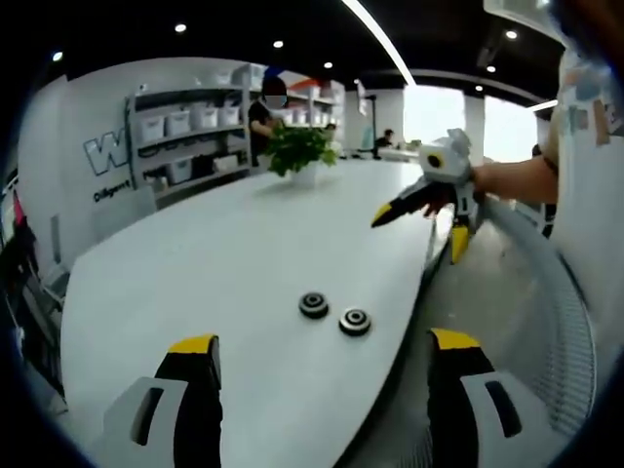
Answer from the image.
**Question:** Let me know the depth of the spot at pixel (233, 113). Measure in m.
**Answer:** Its depth is about 1.999 m.

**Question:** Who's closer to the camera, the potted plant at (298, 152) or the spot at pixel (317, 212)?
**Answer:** Should be the spot at pixel (317, 212).

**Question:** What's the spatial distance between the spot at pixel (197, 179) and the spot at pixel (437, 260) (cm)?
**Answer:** Roughly 231.3 cm.

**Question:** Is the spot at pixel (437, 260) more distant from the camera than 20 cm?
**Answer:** yes

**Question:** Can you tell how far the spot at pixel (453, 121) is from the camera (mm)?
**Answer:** That's 3579 mm.

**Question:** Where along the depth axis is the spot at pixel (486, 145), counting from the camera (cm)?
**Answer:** 337.2 cm.

